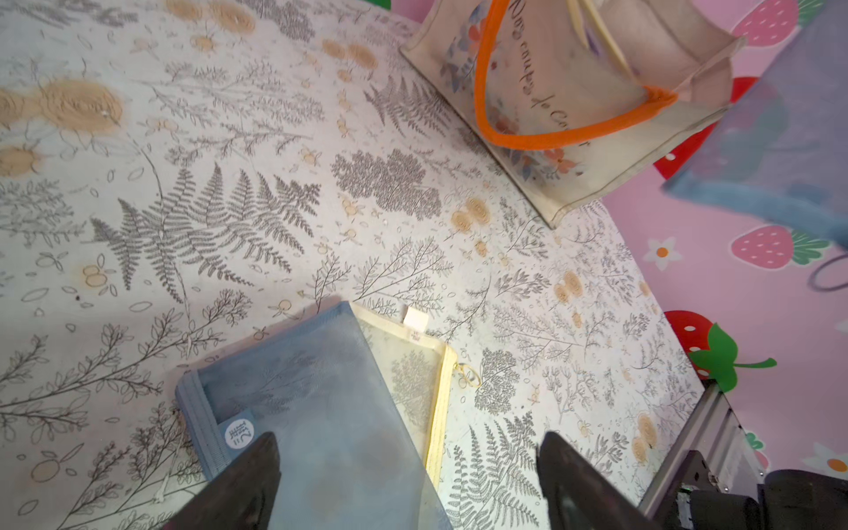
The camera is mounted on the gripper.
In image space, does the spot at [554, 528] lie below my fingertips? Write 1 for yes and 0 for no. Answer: 1.
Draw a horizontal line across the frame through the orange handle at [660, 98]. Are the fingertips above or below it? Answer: Below.
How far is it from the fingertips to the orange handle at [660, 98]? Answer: 320 mm.
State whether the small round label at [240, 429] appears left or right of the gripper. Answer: Left.
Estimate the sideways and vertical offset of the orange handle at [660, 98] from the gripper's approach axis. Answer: Right: 208 mm; up: 100 mm.
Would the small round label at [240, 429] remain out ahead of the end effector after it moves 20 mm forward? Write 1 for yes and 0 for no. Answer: 1
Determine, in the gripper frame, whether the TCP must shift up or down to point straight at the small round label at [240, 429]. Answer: Down.
